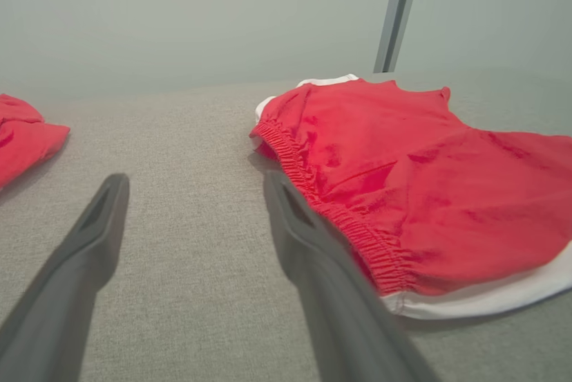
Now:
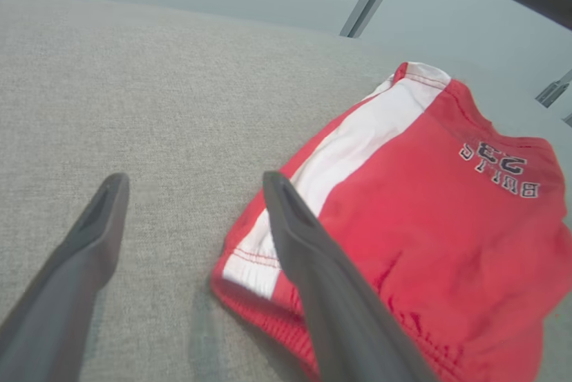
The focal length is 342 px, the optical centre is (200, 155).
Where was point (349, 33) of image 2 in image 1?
[384, 68]
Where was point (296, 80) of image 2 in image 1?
hidden
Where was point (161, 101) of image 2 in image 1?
[202, 130]
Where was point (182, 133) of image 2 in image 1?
[214, 143]
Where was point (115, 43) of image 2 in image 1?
[174, 108]
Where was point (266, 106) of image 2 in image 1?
hidden
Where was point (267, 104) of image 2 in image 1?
hidden
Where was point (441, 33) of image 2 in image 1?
[477, 50]
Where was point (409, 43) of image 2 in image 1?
[447, 67]
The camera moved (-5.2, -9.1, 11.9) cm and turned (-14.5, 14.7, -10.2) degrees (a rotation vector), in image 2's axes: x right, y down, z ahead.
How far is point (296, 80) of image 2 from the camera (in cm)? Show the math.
Match in image 1: hidden, so can't triangulate
Estimated depth ≈ 29.8 cm
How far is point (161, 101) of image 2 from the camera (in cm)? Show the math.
Match in image 1: (202, 130)
Lens distortion: small
Without the rotation = (202, 130) rotated by (14.5, -14.7, 10.2) degrees = (123, 30)
Shift in y = 30 - 101 = -71 px
Pixels from centre = 30 - 155 = -125 px
Depth = (focal length · move down - pixels from centre · move ahead) / shift = (342 · (-9.1) - (-125) · 11.9) / (-71) = (-3112.2 - (-1487.5)) / (-71) = -1624.7 / (-71) = 22.9 cm
